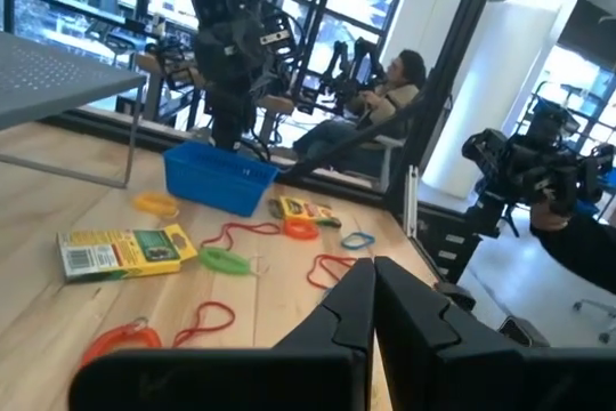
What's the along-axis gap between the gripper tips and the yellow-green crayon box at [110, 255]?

about 217 mm

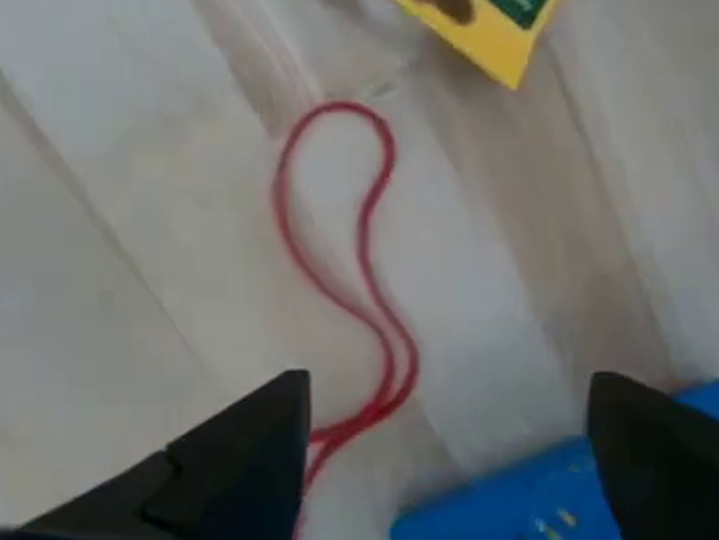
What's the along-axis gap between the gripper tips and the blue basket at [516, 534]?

about 42 mm

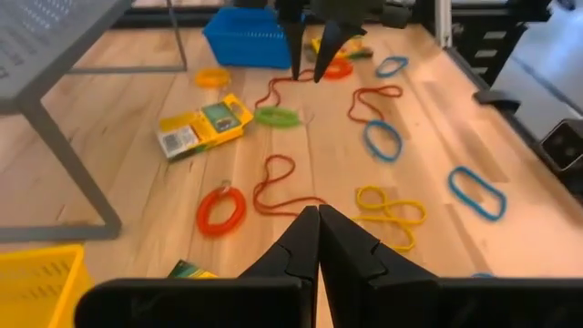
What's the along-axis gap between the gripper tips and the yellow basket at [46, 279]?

about 81 mm

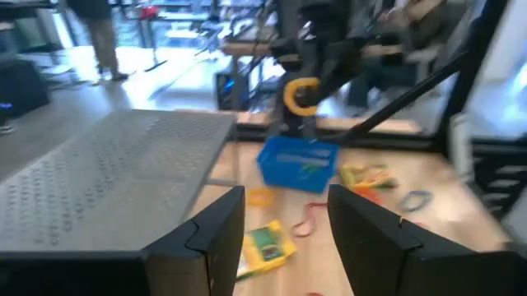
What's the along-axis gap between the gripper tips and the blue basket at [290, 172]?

about 377 mm

